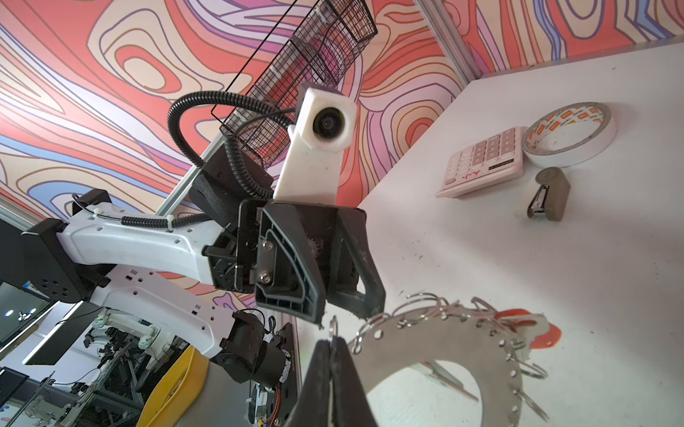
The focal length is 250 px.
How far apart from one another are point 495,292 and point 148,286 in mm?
481

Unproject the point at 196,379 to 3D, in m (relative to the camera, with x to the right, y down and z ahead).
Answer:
(-0.406, 0.434, 0.669)

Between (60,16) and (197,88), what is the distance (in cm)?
27.3

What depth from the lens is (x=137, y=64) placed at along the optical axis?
0.518m

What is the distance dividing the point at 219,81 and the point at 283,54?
16.2cm

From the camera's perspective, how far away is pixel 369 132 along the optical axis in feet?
2.276

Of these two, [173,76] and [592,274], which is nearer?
[592,274]

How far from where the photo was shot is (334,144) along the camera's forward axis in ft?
0.558

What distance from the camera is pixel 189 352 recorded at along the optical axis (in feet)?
2.506

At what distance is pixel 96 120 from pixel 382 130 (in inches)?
27.38

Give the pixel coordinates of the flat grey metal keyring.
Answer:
(428, 339)

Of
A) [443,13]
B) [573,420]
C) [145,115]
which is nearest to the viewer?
[573,420]

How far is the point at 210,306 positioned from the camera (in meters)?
0.416

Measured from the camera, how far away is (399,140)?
72.1cm

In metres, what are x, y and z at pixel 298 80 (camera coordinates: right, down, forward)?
(-0.105, -0.296, 0.580)

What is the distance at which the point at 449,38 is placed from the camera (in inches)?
25.30

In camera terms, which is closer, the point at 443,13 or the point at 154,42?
the point at 154,42

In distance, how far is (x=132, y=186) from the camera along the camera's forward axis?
1.931 feet
